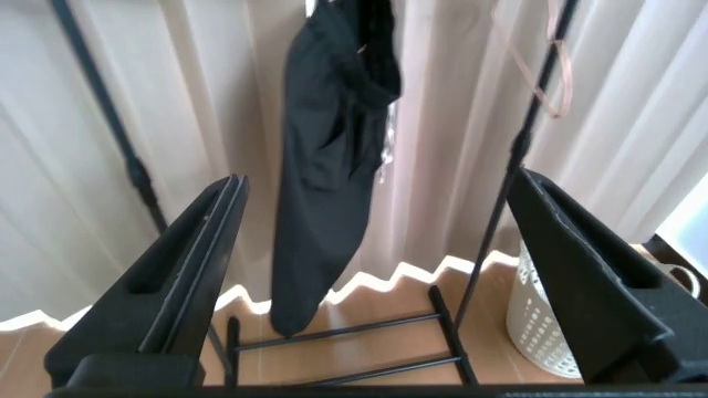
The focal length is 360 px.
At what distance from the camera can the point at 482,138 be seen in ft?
3.74

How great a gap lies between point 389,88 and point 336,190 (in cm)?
18.9

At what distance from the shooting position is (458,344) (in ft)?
4.09

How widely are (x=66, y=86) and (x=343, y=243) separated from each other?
69.9 cm

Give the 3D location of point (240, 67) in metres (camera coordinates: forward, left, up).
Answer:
(0.801, 0.240, 0.283)

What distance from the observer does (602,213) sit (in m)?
1.41

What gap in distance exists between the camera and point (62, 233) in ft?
3.46

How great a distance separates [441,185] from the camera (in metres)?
1.16

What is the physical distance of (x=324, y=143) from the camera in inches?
19.92

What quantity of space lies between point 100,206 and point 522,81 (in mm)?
1211

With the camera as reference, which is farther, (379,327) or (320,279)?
(379,327)

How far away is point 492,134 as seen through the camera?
1.12 m

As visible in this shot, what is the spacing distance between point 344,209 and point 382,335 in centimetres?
83.8

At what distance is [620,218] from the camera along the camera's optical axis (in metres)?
1.45

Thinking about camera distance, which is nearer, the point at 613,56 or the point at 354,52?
the point at 354,52

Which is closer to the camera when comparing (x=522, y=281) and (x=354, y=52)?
(x=354, y=52)

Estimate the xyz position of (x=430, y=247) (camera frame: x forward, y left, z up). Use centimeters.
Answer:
(135.1, -30.0, -18.7)

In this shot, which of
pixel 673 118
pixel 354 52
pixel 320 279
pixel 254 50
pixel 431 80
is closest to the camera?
pixel 354 52

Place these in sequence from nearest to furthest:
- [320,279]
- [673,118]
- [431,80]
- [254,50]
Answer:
[320,279] < [254,50] < [431,80] < [673,118]

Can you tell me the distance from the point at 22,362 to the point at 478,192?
1.68 m

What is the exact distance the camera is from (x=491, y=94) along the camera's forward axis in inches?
40.35

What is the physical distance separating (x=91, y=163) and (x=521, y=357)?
143.3 centimetres

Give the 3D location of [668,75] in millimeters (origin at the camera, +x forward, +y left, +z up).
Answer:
(1007, -889, 336)
